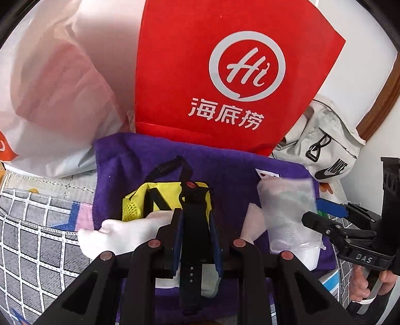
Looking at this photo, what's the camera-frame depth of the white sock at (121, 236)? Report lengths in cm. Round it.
10

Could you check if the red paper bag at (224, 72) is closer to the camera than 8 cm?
No

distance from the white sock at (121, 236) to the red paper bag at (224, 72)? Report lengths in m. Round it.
0.17

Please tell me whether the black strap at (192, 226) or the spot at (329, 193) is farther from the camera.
spot at (329, 193)

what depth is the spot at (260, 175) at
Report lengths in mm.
246

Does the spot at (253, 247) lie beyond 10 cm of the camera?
No

